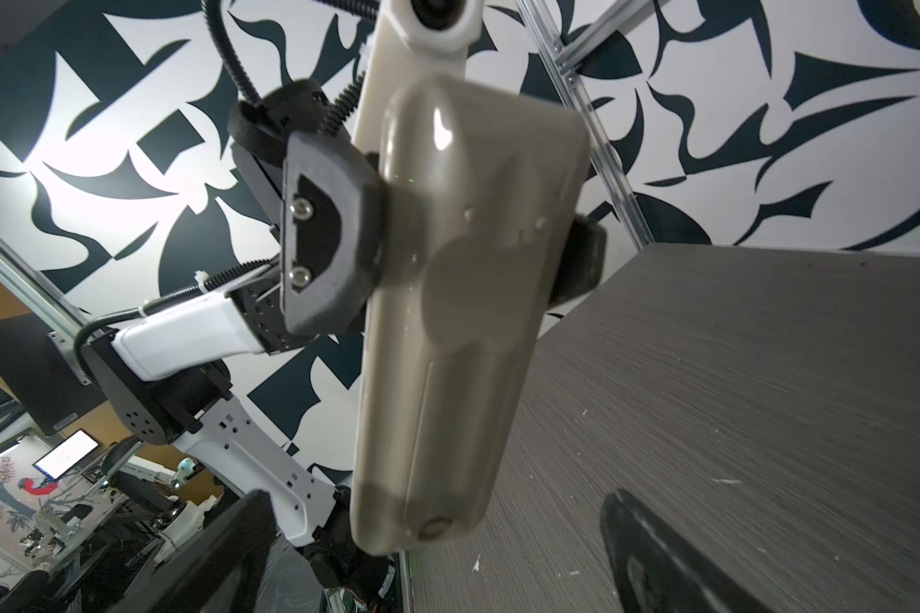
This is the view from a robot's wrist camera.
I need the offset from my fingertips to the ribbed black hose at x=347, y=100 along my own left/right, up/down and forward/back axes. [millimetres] 45 to the left, 98 up, 141 forward
